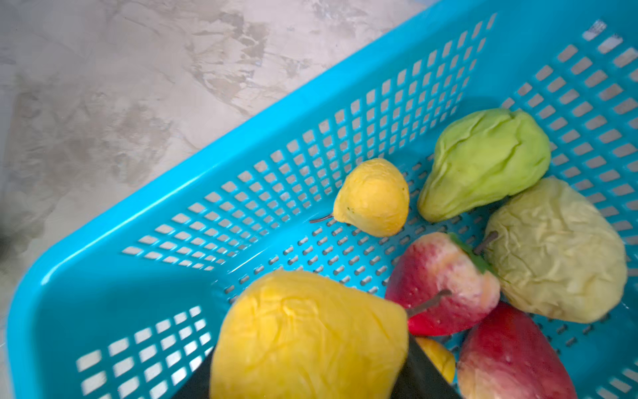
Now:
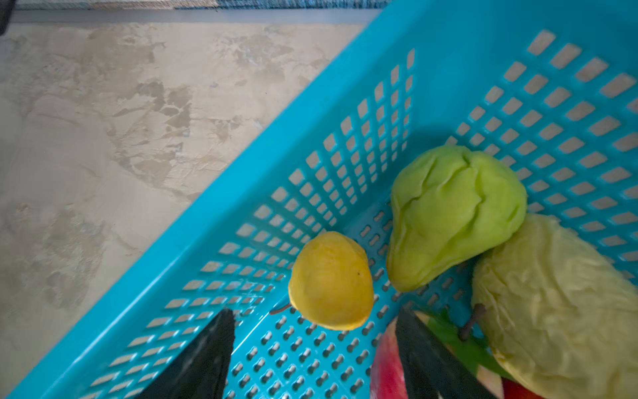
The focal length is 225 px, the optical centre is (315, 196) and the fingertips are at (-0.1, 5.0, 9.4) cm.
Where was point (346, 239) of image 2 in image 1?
[394, 166]
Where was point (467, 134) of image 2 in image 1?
[511, 108]
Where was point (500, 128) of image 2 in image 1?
[541, 104]
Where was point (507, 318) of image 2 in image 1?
[515, 242]
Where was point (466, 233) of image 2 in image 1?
[499, 169]
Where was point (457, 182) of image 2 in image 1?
[501, 129]
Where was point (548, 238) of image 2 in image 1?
[560, 190]
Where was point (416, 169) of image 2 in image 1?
[467, 119]
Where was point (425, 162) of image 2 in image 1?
[476, 114]
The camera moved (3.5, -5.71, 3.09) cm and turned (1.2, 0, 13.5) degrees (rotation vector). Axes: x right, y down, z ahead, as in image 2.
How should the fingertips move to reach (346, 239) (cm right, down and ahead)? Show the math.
Match in image 1: (394, 166)
Lens distortion: small
Without the rotation = (394, 166) rotated by (-1.2, 0, -13.5) degrees = (385, 153)
Disparity in y = 153 − 239 = -86 px
Pixels from centre = 153 − 196 = -43 px
Depth = (focal length × move down − pixels from centre × move ahead) / disparity = (225 × (-5.71) − (-43) × 3.09) / (-86) = (-1284.75 − (-132.87)) / (-86) = -1151.88 / (-86) = 13.4 cm
Right of the camera ≈ 1.8 cm
Down from the camera ≈ 2.4 cm
From the fingertips = (right, down, depth) − fingertips = (1.8, 2.4, 13.4) − (-0.1, 5.0, 9.4) = (1.9, -2.6, 4.0) cm
Between the fingers? no
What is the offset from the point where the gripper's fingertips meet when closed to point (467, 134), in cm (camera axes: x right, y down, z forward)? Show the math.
Match in image 1: (511, 108)
Lens distortion: small
Without the rotation = (511, 108) rotated by (-1.2, 0, -13.5) degrees = (484, 71)
Disparity in y = 71 − 134 = -63 px
Pixels from centre = 71 − 196 = -125 px
Depth = (focal length × move down − pixels from centre × move ahead) / disparity = (225 × (-5.71) − (-125) × 3.09) / (-63) = (-1284.75 − (-386.25)) / (-63) = -898.5 / (-63) = 14.3 cm
Right of the camera ≈ 9.7 cm
Down from the camera ≈ -3.6 cm
From the fingertips = (right, down, depth) − fingertips = (9.7, -3.6, 14.3) − (-0.1, 5.0, 9.4) = (9.8, -8.6, 4.9) cm
Between the fingers? no
